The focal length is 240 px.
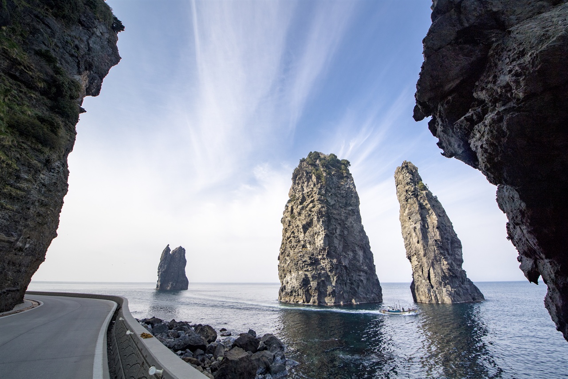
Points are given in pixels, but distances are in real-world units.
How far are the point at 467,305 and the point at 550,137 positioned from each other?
215 ft

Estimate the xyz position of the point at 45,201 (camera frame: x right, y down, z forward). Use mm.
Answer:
(-19588, 1020, 19750)

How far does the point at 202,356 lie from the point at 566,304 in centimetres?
2270

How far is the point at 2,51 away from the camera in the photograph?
18.4 m

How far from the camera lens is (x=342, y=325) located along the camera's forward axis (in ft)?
113

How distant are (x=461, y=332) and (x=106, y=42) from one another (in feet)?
191

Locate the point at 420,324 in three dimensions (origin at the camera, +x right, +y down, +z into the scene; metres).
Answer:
(21.03, 20.65, 36.94)

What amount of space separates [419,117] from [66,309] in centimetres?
3517

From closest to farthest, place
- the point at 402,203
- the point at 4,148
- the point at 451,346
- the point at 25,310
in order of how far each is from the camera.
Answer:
the point at 4,148
the point at 25,310
the point at 451,346
the point at 402,203

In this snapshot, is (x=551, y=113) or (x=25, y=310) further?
(x=25, y=310)

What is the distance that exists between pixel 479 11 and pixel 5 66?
33969 millimetres

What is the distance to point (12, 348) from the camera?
9.35m

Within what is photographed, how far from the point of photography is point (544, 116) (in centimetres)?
1119

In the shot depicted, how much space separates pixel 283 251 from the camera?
79.7 metres

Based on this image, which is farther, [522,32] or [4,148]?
[4,148]

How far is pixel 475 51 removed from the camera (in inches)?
583

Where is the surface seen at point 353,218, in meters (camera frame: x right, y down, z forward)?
(22.51, 9.43, 77.44)

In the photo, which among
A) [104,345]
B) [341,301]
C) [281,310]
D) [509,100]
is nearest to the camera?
[104,345]

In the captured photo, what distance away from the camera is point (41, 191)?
19.2 metres

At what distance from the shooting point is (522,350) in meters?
23.9

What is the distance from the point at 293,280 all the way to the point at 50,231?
5909cm

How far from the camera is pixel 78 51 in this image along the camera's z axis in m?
26.0

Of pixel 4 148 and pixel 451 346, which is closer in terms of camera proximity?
pixel 4 148
